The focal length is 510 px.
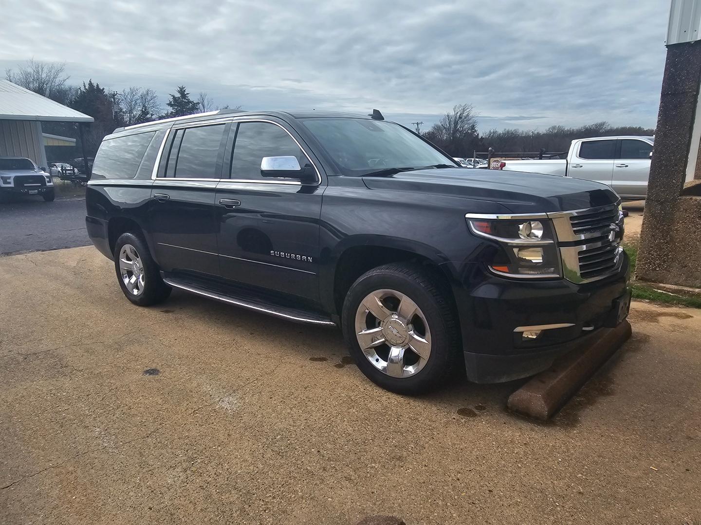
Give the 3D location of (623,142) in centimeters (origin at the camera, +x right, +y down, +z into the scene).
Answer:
(655, -287, 1224)

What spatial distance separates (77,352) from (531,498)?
11.8ft

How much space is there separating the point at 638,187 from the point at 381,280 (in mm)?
11173

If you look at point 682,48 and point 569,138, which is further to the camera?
point 569,138

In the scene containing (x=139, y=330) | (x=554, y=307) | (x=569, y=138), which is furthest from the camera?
(x=569, y=138)

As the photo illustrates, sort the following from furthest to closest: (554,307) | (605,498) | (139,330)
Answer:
(139,330) → (554,307) → (605,498)

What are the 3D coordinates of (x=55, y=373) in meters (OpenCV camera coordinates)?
(-2.19, 0.83, 3.79)

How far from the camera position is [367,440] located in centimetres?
283

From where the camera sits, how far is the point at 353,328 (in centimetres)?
341

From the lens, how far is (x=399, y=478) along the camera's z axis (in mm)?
2496

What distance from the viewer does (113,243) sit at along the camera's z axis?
18.6ft

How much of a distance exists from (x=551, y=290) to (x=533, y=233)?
0.32 m

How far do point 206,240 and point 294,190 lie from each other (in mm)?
1119

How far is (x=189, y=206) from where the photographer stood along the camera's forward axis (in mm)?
4480

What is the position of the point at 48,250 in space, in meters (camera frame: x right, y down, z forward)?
(-5.26, -0.21, 8.90)

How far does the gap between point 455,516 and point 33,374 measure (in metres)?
3.22

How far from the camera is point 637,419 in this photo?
2.96 m

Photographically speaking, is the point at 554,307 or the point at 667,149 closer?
the point at 554,307

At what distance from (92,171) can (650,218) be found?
6.35 metres

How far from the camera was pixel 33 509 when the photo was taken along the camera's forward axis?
235 cm

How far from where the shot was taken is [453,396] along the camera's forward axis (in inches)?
130

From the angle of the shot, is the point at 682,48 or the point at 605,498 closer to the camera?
the point at 605,498

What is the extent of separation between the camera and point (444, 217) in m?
2.95
